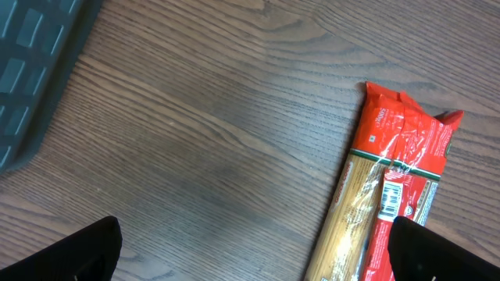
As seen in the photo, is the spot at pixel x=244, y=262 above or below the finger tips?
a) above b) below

b)

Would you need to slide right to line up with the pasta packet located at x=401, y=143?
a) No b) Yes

b)

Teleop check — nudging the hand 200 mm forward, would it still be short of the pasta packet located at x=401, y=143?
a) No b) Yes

a)

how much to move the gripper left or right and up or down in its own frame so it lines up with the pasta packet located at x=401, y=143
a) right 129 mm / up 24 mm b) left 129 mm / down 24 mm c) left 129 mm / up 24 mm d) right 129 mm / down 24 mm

d)

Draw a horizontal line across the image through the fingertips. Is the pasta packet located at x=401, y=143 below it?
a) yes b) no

b)

